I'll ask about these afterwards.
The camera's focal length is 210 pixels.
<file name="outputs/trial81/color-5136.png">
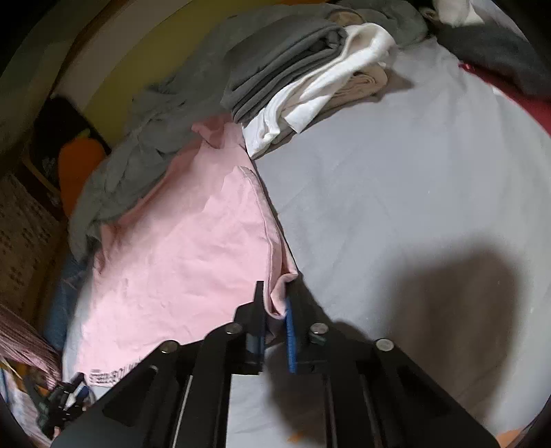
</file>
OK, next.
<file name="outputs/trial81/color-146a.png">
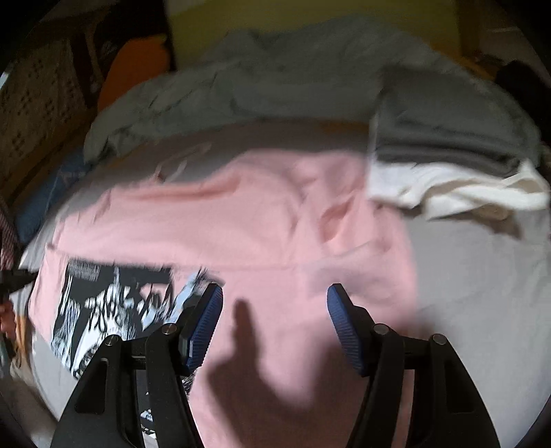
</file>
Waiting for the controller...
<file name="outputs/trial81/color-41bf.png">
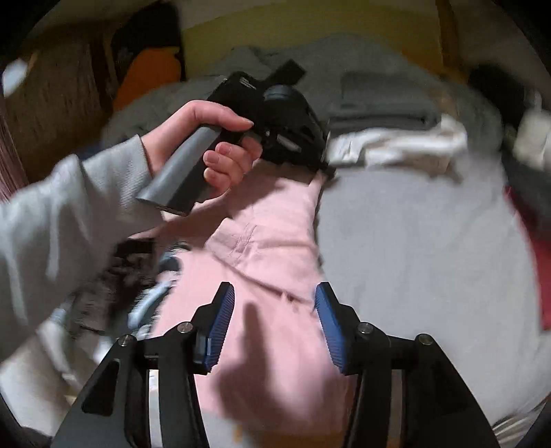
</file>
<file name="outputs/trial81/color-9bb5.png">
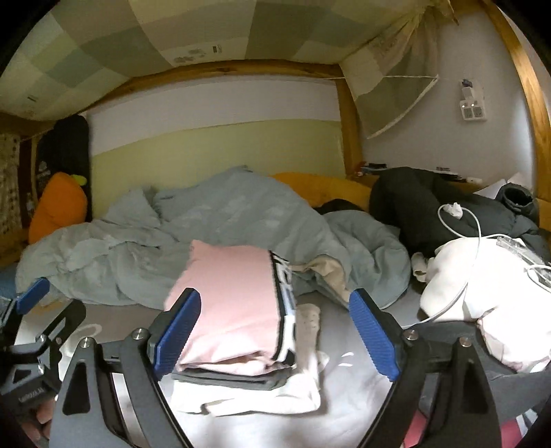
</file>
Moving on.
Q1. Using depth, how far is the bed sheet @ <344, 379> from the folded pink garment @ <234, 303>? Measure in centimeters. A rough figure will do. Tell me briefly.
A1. Around 19 cm, point to point.

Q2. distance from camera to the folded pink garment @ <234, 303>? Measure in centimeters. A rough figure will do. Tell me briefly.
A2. It's roughly 21 cm from the lens.

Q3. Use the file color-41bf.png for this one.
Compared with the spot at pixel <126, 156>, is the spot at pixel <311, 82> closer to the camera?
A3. no

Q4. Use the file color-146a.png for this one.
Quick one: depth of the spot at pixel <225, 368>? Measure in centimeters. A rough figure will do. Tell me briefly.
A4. 11 cm or so.

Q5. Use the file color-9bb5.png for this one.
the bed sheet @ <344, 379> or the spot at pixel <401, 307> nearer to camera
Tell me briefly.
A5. The bed sheet @ <344, 379>, by the look of it.

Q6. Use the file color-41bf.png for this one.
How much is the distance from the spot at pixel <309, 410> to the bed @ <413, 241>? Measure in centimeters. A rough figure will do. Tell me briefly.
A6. Around 16 cm, point to point.

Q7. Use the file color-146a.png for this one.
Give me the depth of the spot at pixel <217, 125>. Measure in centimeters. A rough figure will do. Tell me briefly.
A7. Approximately 45 cm.

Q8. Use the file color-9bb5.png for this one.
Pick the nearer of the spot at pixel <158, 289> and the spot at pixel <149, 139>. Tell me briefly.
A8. The spot at pixel <158, 289> is nearer.

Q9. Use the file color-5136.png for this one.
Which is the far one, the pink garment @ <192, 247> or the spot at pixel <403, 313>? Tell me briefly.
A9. The pink garment @ <192, 247> sits farther back.

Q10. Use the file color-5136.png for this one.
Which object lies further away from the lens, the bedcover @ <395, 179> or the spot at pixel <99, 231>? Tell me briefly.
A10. The spot at pixel <99, 231> is more distant.

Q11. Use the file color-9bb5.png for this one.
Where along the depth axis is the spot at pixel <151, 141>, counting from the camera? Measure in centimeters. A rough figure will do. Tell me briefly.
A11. The camera is 81 cm from the spot at pixel <151, 141>.

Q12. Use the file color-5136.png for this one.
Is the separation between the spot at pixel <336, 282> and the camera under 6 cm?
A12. no

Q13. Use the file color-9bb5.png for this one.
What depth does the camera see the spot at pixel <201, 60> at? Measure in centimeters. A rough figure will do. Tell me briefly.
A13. Roughly 67 cm from the viewpoint.

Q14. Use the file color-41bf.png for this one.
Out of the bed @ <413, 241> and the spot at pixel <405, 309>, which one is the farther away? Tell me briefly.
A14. Farther: the bed @ <413, 241>

